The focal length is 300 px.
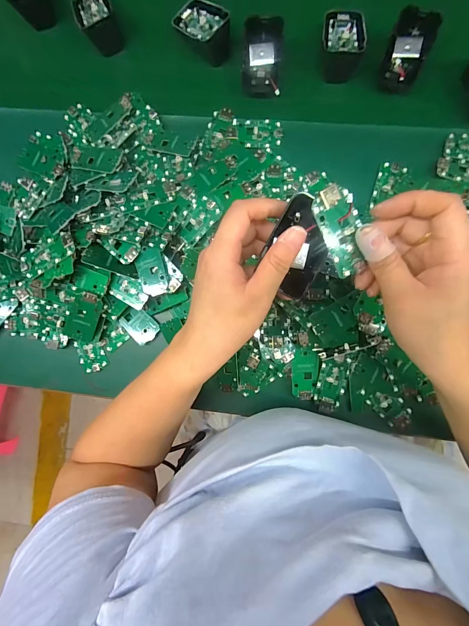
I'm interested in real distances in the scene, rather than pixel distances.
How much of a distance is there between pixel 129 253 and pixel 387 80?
1.169 ft

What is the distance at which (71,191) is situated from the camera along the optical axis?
1.132ft

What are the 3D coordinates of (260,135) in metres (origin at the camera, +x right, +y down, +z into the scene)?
(0.031, -0.208, 0.353)

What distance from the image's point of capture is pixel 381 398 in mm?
332

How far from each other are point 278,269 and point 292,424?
116mm

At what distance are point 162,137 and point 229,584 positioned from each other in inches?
15.90

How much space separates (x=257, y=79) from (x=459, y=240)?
0.310 meters

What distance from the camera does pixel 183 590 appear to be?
0.451 ft

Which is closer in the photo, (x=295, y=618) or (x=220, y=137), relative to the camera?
(x=295, y=618)

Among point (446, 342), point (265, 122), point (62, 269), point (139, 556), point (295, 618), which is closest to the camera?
point (295, 618)

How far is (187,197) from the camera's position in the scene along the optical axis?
327 millimetres

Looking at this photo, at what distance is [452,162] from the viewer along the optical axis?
329 mm

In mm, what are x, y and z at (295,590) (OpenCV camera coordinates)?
(28, 124, 136)

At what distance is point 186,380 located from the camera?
22.0 cm

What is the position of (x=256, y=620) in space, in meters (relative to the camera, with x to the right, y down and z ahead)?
(0.009, 0.131, 0.129)

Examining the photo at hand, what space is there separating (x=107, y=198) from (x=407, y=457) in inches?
14.48

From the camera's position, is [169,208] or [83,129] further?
[83,129]

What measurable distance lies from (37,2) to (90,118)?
6.53 inches

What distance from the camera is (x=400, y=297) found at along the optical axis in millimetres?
202

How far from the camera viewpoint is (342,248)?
0.715 feet

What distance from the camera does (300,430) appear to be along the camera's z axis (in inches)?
8.78

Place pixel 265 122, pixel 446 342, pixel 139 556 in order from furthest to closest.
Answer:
pixel 265 122, pixel 446 342, pixel 139 556

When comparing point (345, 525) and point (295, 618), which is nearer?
point (295, 618)
